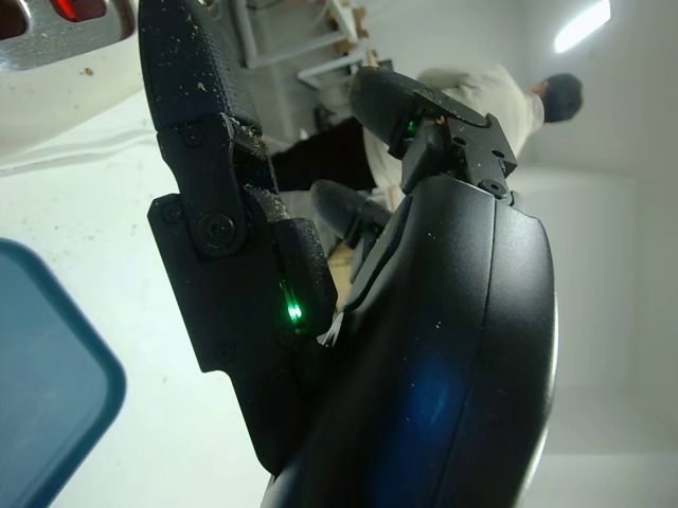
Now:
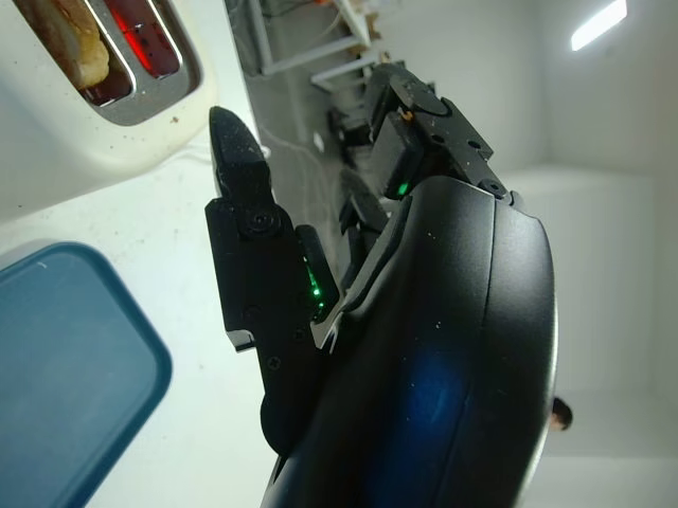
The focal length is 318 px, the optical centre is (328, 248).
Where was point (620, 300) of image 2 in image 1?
[601, 298]
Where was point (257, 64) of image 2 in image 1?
[241, 56]
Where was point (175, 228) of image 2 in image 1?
[133, 222]
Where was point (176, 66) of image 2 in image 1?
[102, 10]
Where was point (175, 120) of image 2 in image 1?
[88, 72]
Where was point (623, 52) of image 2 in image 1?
[607, 53]
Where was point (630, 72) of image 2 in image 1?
[614, 73]
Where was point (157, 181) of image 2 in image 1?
[111, 169]
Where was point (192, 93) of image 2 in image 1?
[120, 42]
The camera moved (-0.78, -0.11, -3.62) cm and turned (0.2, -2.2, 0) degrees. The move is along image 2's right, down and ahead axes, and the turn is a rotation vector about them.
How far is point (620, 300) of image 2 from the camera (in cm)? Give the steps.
In image 1: (601, 298)
Lens distortion: small
With the camera's turn undone = (601, 298) rotated by (-0.2, 2.2, 0) degrees = (623, 301)
Parallax in x = 623 - 620 = 3 px, too small to triangulate
Estimated depth ~ 274.4 cm
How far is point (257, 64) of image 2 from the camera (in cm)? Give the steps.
In image 1: (241, 56)
Lens distortion: small
With the camera's turn undone = (241, 56) rotated by (-0.2, 2.2, 0) degrees = (254, 59)
Parallax in y = 59 - 64 = -5 px, too small to triangulate
Estimated depth ~ 212.7 cm
